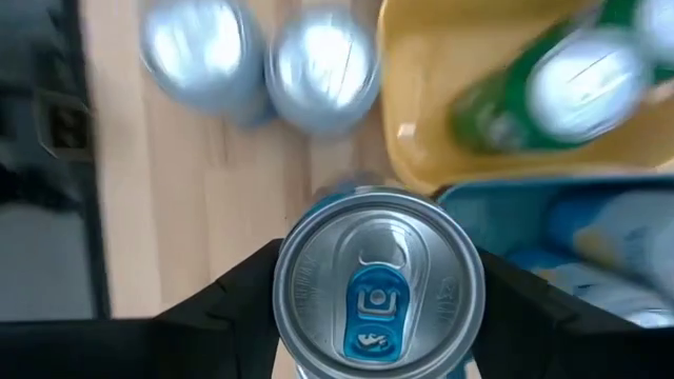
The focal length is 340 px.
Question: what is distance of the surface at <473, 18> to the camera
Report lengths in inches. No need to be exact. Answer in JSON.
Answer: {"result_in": 11}

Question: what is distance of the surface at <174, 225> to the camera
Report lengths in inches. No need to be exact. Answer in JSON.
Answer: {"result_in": 12}

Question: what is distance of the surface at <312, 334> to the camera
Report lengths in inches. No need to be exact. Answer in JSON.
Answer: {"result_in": 3}

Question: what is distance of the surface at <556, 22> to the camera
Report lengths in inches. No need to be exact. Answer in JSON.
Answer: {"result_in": 11}

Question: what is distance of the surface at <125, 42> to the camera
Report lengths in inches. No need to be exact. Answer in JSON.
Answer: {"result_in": 11}

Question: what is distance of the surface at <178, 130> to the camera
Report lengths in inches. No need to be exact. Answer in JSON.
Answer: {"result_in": 11}

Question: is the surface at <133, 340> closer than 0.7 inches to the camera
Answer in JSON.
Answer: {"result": false}

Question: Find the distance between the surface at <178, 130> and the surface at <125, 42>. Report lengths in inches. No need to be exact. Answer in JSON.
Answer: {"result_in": 3}

